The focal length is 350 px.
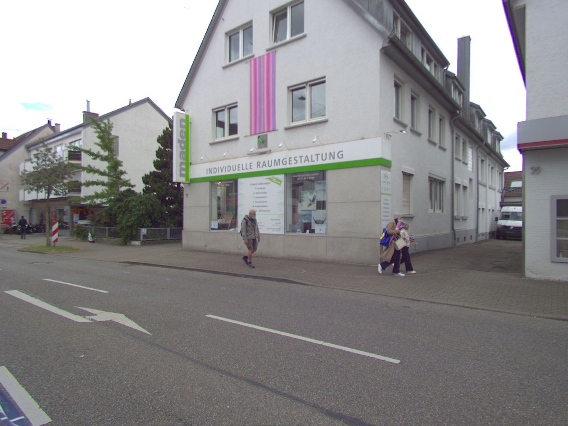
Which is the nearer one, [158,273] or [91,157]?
[158,273]

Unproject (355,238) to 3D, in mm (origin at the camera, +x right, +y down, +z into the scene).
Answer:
(2237, 762, 11179)

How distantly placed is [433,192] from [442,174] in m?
1.07

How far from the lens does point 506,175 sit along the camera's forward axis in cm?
3633

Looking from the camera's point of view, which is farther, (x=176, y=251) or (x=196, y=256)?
(x=176, y=251)

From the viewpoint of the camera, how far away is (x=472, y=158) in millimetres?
22214

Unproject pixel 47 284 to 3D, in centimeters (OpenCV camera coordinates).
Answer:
(-556, 164, 810)

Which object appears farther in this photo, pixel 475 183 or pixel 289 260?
pixel 475 183

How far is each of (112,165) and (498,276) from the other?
24517 mm

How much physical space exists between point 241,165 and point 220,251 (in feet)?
11.9

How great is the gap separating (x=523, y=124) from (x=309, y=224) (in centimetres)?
753

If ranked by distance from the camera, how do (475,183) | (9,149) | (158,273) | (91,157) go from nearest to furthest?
(158,273)
(475,183)
(91,157)
(9,149)

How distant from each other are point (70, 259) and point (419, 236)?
14154 millimetres

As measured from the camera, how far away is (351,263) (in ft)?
36.8

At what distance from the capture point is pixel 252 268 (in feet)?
35.5

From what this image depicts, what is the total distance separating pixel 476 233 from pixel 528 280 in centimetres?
1567

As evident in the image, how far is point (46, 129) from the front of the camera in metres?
39.5

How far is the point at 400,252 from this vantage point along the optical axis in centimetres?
921

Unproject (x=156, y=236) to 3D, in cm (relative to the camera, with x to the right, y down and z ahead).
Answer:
(-745, 132, 2041)

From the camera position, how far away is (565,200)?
8.97 metres

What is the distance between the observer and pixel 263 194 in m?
13.5

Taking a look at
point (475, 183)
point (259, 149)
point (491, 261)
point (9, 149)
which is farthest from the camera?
point (9, 149)

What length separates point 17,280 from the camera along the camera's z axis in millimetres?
8682
